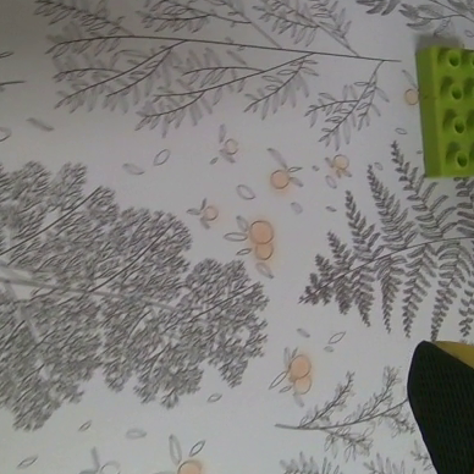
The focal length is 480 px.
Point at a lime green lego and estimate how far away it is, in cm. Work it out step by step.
Location: (456, 110)
Edge pixels: (448, 44), (459, 177)
Apparent size = √((459 - 448)² + (177 - 44)²) = 133 px
Actual size ≈ 6.4 cm
Distance from the camera = focal length · actual size / apparent size = 480 · 6.4 / 133 = 23.1 cm
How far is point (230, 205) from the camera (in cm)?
19.2
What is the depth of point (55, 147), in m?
0.168
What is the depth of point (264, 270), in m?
0.197
